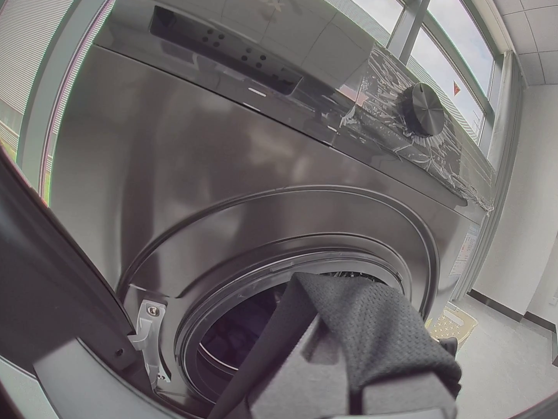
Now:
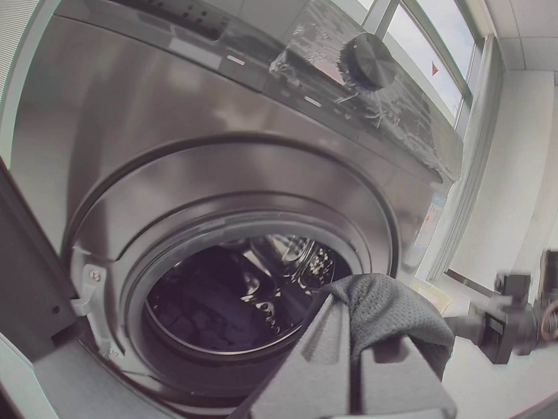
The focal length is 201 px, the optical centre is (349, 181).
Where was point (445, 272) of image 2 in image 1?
[468, 293]
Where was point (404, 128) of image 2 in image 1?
[449, 168]
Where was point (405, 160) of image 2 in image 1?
[447, 197]
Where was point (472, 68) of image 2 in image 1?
[492, 86]
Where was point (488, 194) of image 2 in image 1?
[512, 213]
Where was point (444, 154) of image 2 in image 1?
[479, 186]
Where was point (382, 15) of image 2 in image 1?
[406, 39]
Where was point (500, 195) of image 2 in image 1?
[524, 213]
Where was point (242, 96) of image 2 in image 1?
[314, 149]
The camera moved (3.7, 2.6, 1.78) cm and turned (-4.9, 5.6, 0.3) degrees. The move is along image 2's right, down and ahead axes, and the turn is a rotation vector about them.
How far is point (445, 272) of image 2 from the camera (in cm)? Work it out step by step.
Same point in image 1: (468, 293)
Lens distortion: too large to triangulate
Depth by eye ~ 212.9 cm
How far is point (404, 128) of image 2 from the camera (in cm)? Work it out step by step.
Same point in image 1: (449, 168)
Lens distortion: too large to triangulate
Depth by eye ~ 23.4 cm
